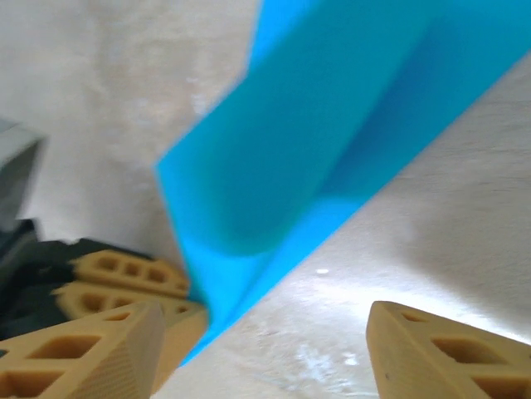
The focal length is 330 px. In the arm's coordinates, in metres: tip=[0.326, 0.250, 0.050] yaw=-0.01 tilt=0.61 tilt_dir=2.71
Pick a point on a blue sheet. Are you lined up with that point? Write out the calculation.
Blue sheet: pixel (428, 54)
Going straight down, the gripper lands at: (321, 266)
Error right in the image ≈ 0.030 m
Error up in the image ≈ 0.071 m
Image right, in the arm's axes = (cos(yaw), sin(yaw)) = (cos(-0.01), sin(-0.01)) = (1.000, -0.010)
Image up, in the arm's axes = (-sin(yaw), cos(yaw)) = (0.010, 1.000)
Move = error right · image right + error up · image up = 0.030 · (1.000, -0.010) + 0.071 · (0.010, 1.000) = (0.031, 0.071) m
Target = tip + move = (0.326, 0.250) + (0.031, 0.071) = (0.357, 0.321) m
Distance to move = √(0.031² + 0.071²) = 0.077 m
Lined up (within 0.02 m)? 0.077 ≥ 0.02, so no
